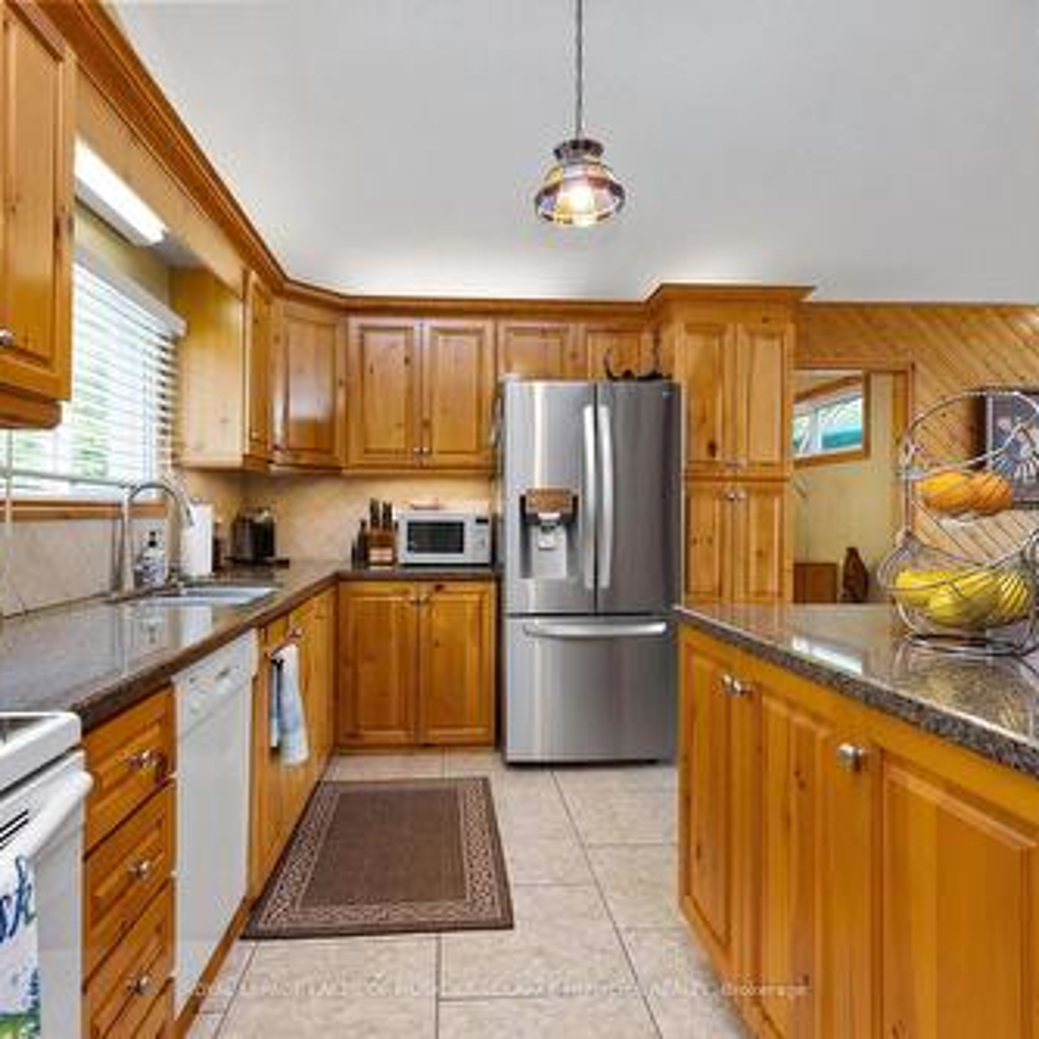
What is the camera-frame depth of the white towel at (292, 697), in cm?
241.2
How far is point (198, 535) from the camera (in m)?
3.178
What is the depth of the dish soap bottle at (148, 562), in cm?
276.0
